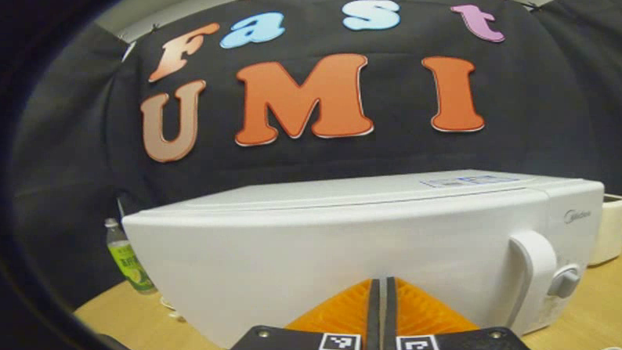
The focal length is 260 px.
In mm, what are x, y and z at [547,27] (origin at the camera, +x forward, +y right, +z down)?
(307, 553, -460)

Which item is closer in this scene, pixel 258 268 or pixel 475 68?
pixel 258 268

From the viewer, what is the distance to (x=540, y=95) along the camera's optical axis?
352 mm

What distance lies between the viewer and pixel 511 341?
0.144 feet

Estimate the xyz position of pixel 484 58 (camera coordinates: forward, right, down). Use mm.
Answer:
(409, 368, -315)

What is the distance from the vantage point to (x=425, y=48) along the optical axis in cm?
44.8

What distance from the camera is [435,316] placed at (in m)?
0.08

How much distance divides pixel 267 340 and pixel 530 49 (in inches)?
28.10

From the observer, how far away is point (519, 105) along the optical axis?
380 mm

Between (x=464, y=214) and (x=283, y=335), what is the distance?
104 millimetres

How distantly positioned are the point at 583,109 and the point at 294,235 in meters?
0.68

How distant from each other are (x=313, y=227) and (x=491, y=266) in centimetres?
10.6

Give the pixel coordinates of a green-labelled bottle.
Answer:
(129, 260)

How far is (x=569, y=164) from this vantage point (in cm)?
32.7

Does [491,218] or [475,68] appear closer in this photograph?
[491,218]

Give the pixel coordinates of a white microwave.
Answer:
[344, 249]

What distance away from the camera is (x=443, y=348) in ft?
0.18

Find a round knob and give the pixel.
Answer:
[564, 282]

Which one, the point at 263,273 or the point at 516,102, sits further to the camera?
the point at 516,102

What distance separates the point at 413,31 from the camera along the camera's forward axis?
453 mm
